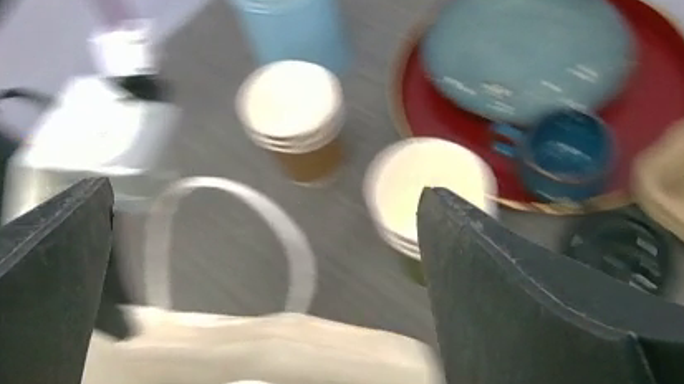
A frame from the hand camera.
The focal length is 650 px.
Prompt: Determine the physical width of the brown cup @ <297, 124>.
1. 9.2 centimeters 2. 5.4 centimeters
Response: 1

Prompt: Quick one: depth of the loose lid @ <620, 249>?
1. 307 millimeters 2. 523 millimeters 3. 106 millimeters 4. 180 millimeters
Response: 2

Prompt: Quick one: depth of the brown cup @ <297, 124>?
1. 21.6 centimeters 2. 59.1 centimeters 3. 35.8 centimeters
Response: 2

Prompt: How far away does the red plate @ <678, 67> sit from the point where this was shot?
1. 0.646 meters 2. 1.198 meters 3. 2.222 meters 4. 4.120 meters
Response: 1

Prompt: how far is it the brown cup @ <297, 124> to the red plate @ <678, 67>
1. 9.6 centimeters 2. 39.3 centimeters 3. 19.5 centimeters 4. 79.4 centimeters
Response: 2

